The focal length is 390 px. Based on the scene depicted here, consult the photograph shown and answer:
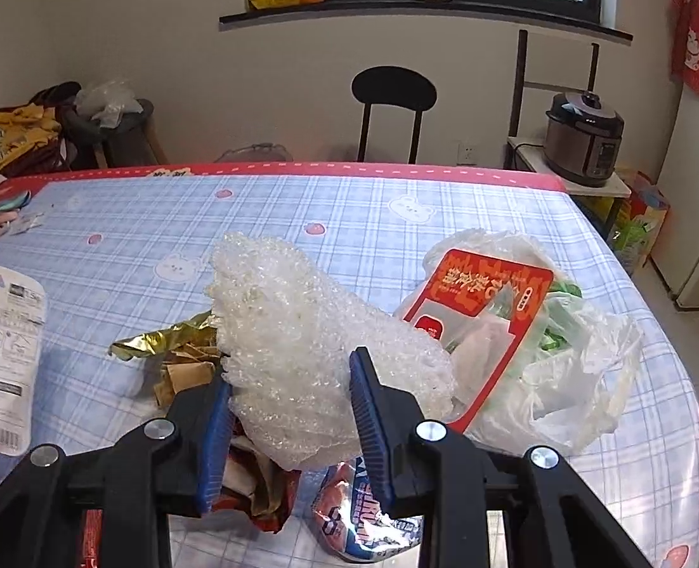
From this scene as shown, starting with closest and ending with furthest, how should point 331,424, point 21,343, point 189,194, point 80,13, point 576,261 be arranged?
point 331,424 → point 21,343 → point 576,261 → point 189,194 → point 80,13

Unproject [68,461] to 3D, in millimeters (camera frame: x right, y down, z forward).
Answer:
(-57, 39, 60)

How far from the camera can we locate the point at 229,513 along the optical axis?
0.27 meters

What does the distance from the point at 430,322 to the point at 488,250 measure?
0.09m

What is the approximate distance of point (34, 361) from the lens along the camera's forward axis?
0.822ft

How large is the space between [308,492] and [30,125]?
4.353 feet

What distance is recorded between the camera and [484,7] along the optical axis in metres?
1.05

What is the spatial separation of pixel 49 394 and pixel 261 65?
1.23m

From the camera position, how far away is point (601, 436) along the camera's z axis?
28.9cm

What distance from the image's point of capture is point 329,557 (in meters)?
0.24

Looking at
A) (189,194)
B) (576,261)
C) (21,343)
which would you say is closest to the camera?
(21,343)

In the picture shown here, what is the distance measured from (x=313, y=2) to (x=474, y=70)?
0.61 meters

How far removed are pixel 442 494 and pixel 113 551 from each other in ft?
0.18

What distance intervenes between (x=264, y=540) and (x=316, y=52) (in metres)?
1.34

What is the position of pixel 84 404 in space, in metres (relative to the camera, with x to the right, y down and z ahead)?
(-0.272, 0.134, 0.327)

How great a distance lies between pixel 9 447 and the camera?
8.06 inches

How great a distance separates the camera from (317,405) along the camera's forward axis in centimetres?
11.3

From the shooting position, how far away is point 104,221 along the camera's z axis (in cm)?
55.8

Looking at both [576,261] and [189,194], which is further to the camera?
[189,194]

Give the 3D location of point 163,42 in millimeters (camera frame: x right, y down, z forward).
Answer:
(-636, -863, 1081)

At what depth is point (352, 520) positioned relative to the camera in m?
0.24

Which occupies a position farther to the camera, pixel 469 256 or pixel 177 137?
pixel 177 137

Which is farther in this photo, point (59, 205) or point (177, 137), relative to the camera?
point (177, 137)
